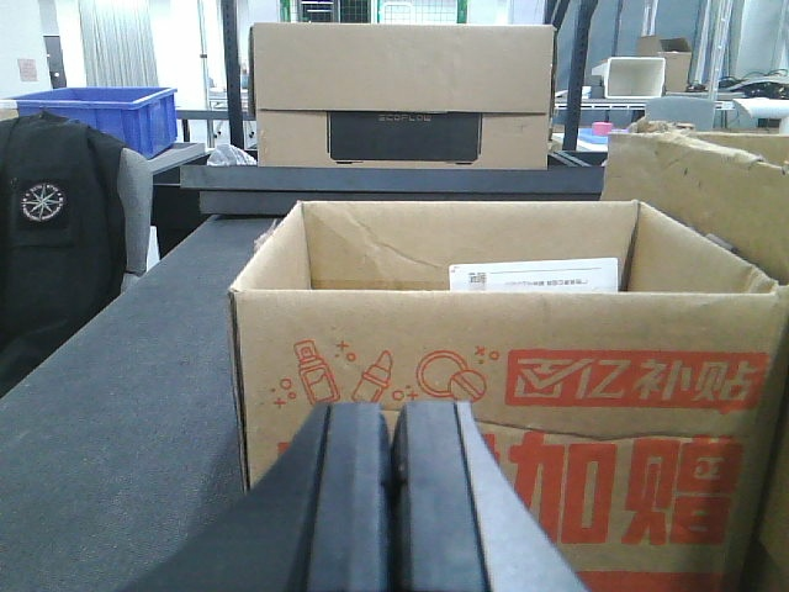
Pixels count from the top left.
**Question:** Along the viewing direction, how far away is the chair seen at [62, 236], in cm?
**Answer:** 98.4 centimetres

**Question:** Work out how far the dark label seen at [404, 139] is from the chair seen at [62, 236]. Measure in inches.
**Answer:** 22.7 inches

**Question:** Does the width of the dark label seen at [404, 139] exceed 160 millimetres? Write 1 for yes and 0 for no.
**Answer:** 0

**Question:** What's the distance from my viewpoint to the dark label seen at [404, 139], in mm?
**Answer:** 1027 millimetres

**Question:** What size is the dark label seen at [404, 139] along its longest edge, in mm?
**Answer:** 260 millimetres

